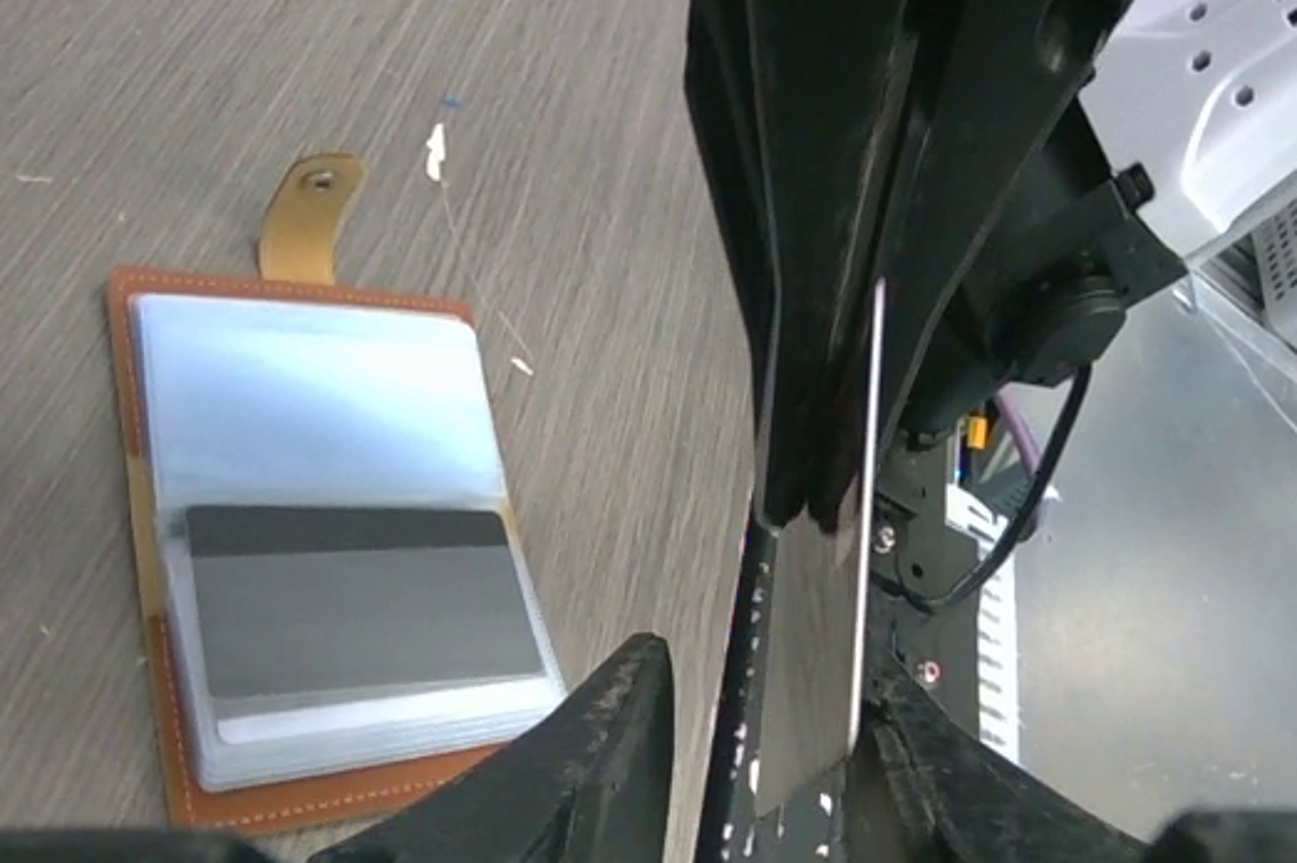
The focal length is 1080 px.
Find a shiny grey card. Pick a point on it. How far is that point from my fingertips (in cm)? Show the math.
Where the fingertips would meet: pixel (752, 659), depth ~ 14.9 cm
Shiny grey card: pixel (350, 603), depth ~ 27.6 cm
Ahead = object depth - fingertip depth = 27.6 - 14.9 = 12.7 cm
Right of the fingertips ~ -10.6 cm
Down from the fingertips ~ 0.1 cm
Distance = sqrt(ahead**2 + right**2 + down**2) = sqrt(12.7**2 + (-10.6)**2 + 0.1**2) = 16.5 cm
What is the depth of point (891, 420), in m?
0.147
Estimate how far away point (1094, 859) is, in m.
0.071
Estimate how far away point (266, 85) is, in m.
0.350
